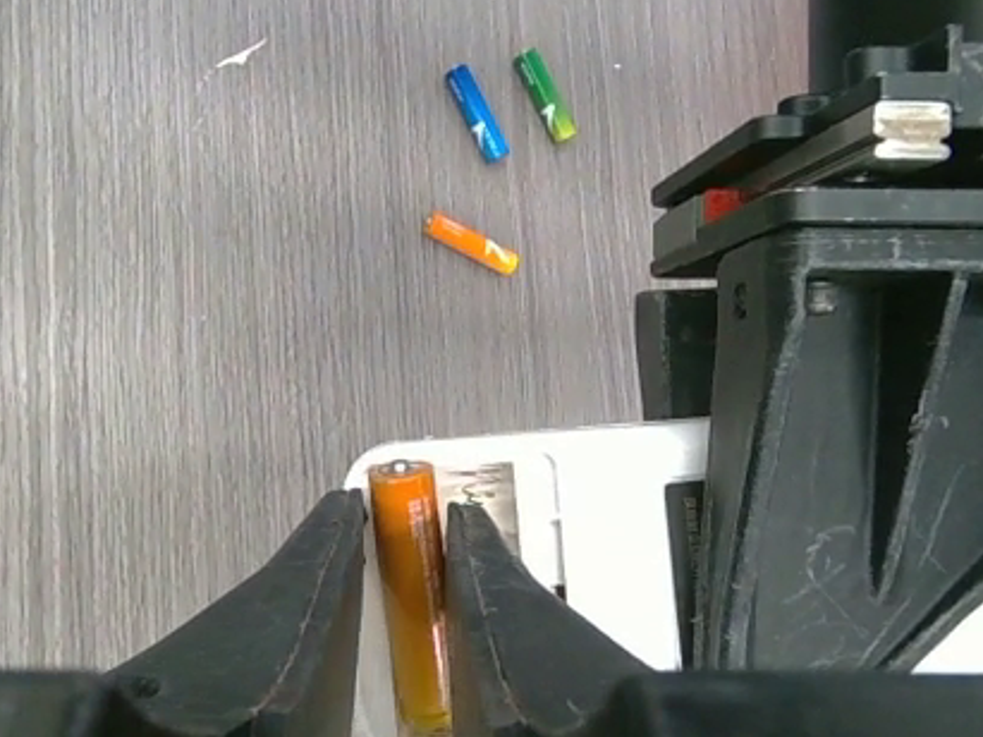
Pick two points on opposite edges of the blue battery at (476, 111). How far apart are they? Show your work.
Actual span ~ 4.2 cm
Edge pixels: (455, 69), (500, 159)
Apparent span = sqrt((500 - 455)**2 + (159 - 69)**2) = 101 px
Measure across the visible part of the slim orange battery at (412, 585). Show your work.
Actual span ~ 4.0 cm
Edge pixels: (399, 462), (428, 733)
Apparent span = sqrt((428 - 399)**2 + (733 - 462)**2) = 273 px
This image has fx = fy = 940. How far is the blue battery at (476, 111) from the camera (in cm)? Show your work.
Distance = focal length * actual span / apparent span = 940 * 4.2 / 101 = 39.1 cm
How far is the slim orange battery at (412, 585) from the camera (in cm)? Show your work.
Distance = focal length * actual span / apparent span = 940 * 4.0 / 273 = 13.8 cm
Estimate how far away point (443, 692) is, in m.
0.135
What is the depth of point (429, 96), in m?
0.399
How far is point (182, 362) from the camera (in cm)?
34.4
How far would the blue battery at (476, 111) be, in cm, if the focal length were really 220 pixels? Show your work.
Distance = focal length * actual span / apparent span = 220 * 4.2 / 101 = 9.1 cm
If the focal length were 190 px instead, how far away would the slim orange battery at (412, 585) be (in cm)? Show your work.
Distance = focal length * actual span / apparent span = 190 * 4.0 / 273 = 2.8 cm
